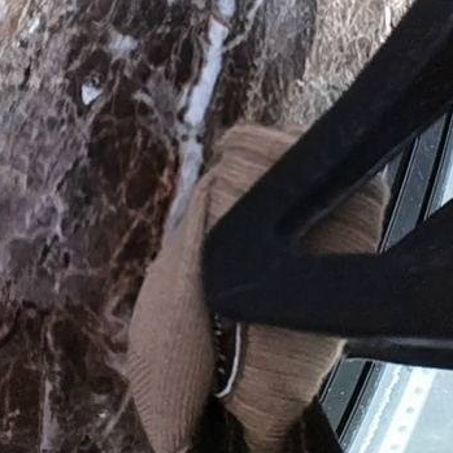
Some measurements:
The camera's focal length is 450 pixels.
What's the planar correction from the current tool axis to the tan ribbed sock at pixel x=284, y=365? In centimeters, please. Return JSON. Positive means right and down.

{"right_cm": 0.3, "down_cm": -2.4}

